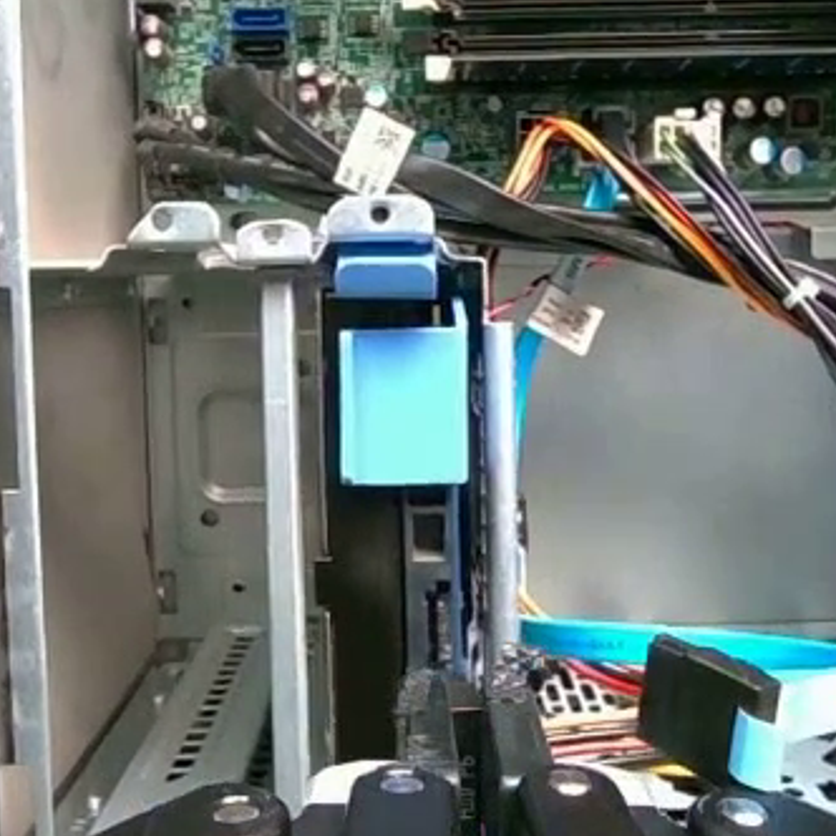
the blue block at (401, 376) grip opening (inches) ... 0.8
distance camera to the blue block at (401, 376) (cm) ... 16.5
